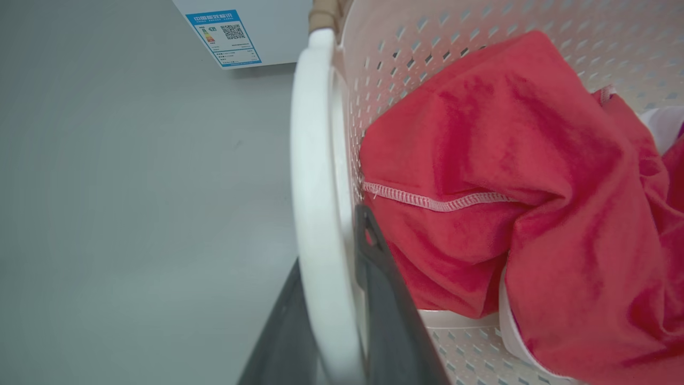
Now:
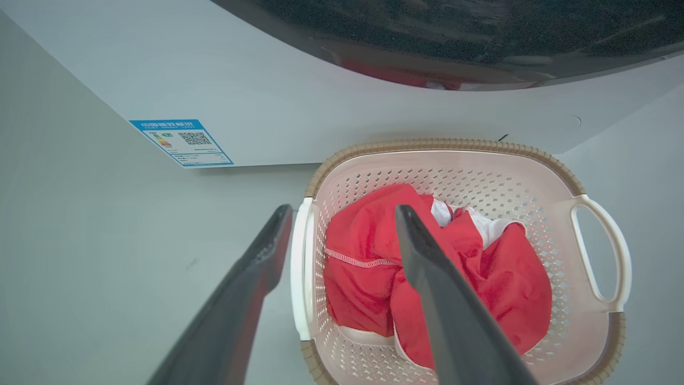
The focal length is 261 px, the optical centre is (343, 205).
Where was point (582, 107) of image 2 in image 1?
out of view
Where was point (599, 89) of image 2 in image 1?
out of view
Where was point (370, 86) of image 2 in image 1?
out of view
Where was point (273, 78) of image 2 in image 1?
out of view
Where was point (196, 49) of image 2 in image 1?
out of view
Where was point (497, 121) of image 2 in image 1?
out of view
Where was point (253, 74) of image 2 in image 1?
out of view
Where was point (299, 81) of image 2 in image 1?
out of view
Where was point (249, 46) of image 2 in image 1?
out of view
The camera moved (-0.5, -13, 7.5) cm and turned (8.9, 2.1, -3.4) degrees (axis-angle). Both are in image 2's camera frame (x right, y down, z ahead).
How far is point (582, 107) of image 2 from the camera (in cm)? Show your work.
Same point in image 1: out of view, so can't triangulate
Depth by eye: about 28.8 cm
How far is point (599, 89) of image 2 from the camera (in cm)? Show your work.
Same point in image 1: out of view, so can't triangulate
Depth by eye: about 25.6 cm
